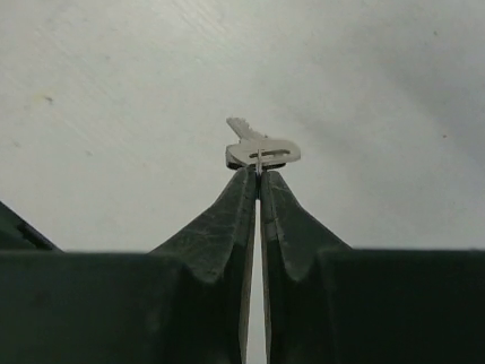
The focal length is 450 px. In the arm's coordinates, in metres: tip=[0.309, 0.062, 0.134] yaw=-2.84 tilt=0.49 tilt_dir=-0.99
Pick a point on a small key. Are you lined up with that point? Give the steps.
Small key: at (258, 149)
Where the gripper would land: (294, 71)
Error right in the image ≈ -0.002 m
Error up in the image ≈ 0.006 m (measured parallel to the ground, though from here the point appears below the landing spot)
Image right, in the arm's axes = (cos(yaw), sin(yaw)) = (cos(-2.84), sin(-2.84)) = (-0.955, -0.297)
Image up, in the arm's axes = (-sin(yaw), cos(yaw)) = (0.297, -0.955)
Move = error right × image right + error up × image up = -0.002 × (-0.955, -0.297) + 0.006 × (0.297, -0.955) = (0.004, -0.005) m
New position = tip + move = (0.309, 0.062) + (0.004, -0.005) = (0.313, 0.057) m
Length of the move = √(0.004² + (-0.005)²) = 0.006 m
Lined up (within 0.02 m)? 0.006 < 0.02, so yes
